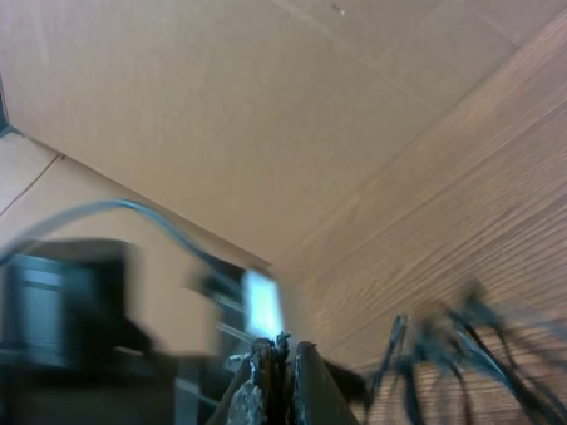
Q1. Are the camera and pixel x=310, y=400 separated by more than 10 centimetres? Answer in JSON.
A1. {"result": false}

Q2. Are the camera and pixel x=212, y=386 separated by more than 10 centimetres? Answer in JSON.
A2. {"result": true}

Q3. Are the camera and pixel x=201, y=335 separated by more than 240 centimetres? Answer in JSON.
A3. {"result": false}

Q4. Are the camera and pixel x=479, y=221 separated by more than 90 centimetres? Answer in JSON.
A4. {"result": false}

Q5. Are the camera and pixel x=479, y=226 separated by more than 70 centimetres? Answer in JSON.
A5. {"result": false}

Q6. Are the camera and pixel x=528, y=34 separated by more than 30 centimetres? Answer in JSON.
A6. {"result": true}

